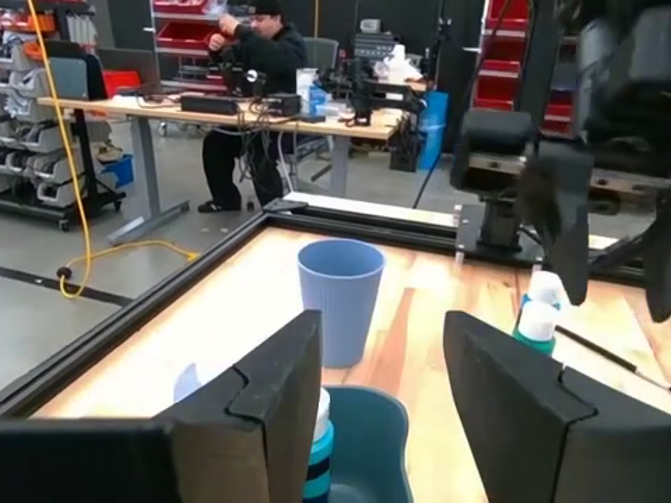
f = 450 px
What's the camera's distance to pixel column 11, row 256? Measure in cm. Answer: That's 245.1 centimeters.
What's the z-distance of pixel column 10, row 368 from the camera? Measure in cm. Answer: Maybe 165.7 centimeters.
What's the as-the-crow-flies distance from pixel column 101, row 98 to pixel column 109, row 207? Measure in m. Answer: 0.934 meters
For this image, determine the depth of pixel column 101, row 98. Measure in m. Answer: Depth: 2.382 meters.
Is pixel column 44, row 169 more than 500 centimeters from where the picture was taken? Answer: no
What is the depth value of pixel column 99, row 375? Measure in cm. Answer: Close to 41.1 centimeters.
